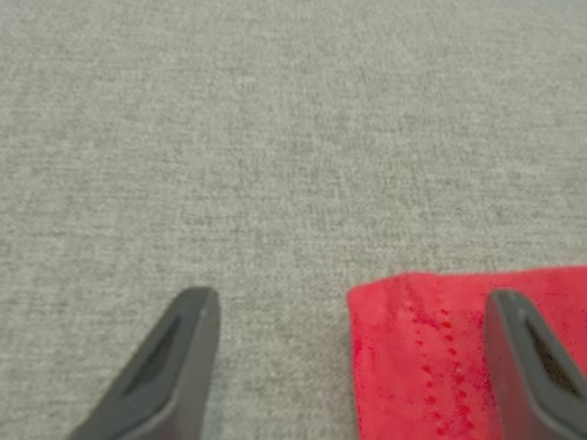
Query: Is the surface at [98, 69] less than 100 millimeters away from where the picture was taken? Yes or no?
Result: No
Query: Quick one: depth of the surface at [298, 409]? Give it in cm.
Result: 10.9 centimeters
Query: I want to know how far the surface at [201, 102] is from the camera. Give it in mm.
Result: 171 millimeters
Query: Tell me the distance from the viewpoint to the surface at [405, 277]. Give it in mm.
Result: 126 millimeters
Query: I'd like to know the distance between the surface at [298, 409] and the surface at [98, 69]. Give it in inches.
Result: 4.5 inches
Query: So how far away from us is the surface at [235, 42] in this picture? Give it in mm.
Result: 194 millimeters
